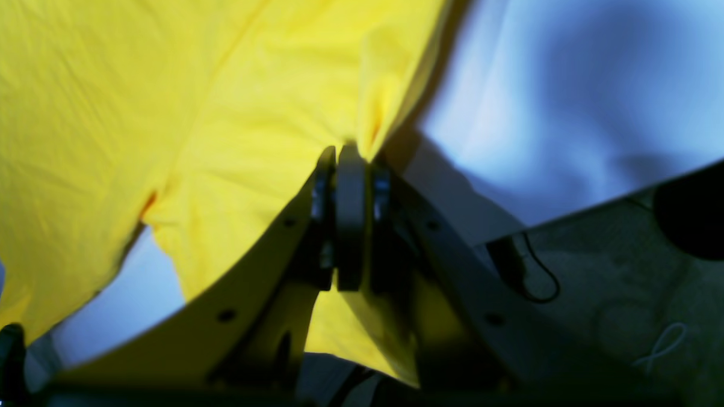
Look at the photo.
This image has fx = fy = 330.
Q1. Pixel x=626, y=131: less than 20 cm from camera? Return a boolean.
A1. true

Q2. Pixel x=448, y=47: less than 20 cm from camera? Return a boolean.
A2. true

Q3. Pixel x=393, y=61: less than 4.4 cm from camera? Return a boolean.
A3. false

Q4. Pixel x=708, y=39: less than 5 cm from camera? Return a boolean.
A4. false

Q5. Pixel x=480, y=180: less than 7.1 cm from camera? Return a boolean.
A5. false

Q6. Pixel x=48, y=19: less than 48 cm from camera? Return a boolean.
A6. true

